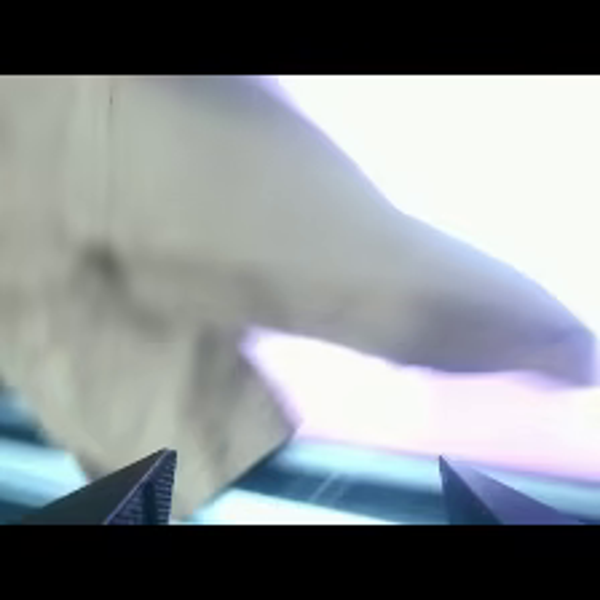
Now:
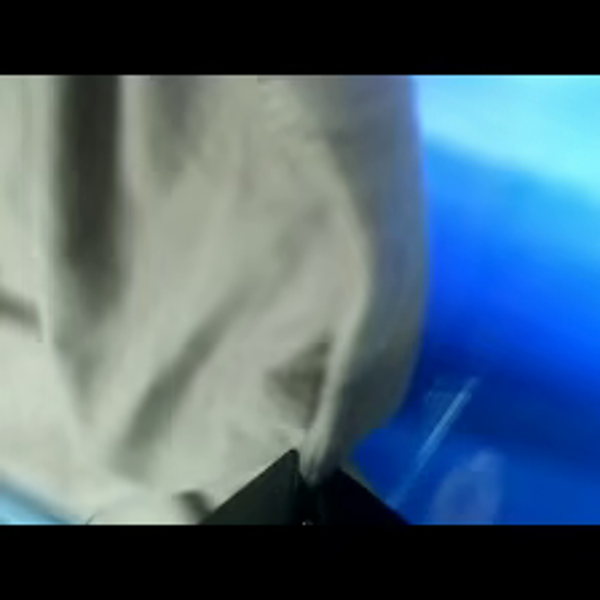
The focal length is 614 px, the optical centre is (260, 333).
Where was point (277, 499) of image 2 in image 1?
on the gripper
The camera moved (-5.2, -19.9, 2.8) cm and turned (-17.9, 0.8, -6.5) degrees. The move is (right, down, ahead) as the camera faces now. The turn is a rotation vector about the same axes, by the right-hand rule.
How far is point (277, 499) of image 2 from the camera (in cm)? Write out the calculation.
Match in image 1: it moves with the camera, so can't triangulate
Estimated depth ≈ 14.8 cm
